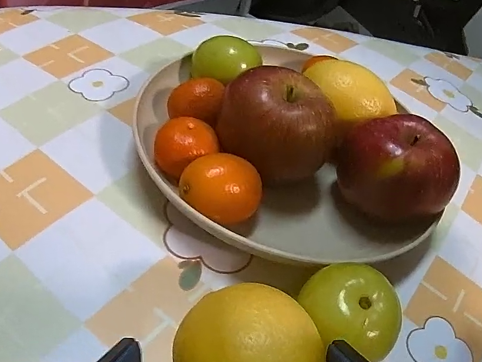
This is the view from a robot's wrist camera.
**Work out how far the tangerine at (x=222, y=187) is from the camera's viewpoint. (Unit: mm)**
Around 206 millimetres

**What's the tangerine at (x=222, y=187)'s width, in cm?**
Around 4.0 centimetres

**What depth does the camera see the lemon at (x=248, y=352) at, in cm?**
Around 13.9 centimetres

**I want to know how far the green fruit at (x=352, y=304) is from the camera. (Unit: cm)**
Around 17.2 centimetres

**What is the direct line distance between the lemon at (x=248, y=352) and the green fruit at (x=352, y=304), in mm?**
Around 56 millimetres

